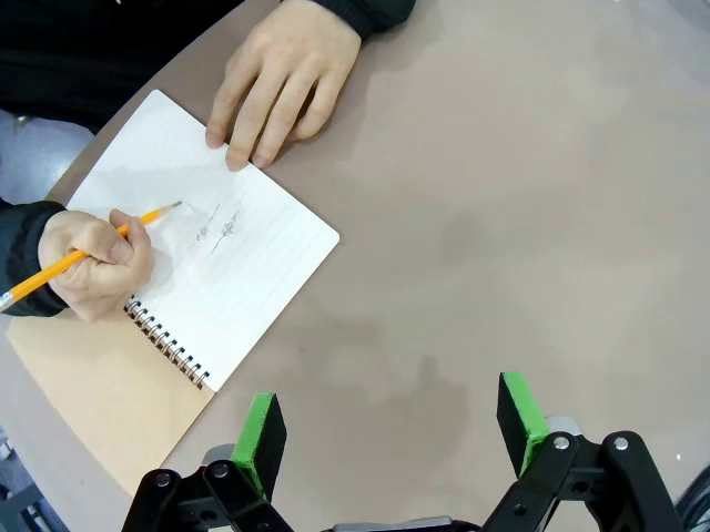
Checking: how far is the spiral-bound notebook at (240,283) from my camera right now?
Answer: The depth is 10.6 inches.
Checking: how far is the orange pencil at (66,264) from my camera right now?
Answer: The depth is 7.5 inches.
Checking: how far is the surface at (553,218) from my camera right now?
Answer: The depth is 10.1 inches.
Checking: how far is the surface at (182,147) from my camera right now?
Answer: The depth is 11.1 inches.
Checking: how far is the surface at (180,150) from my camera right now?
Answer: The depth is 11.0 inches.
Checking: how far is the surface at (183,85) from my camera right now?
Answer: The depth is 11.3 inches.
